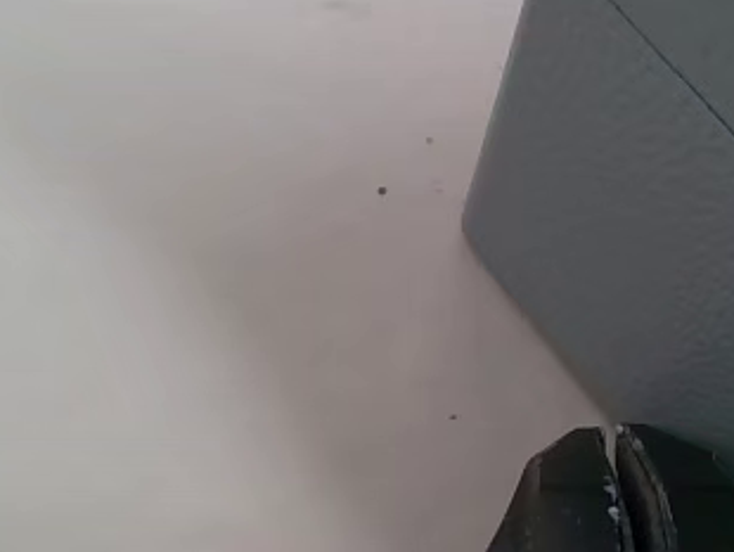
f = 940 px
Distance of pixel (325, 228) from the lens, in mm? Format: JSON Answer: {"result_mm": 111}
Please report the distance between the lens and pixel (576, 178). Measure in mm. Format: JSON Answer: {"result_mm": 85}
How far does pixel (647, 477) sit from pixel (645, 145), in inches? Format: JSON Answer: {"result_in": 1.1}
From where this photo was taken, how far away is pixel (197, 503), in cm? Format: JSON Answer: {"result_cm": 9.3}
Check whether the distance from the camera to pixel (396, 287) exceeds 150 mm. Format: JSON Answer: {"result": false}
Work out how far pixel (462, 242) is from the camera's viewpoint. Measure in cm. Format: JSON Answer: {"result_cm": 11.1}
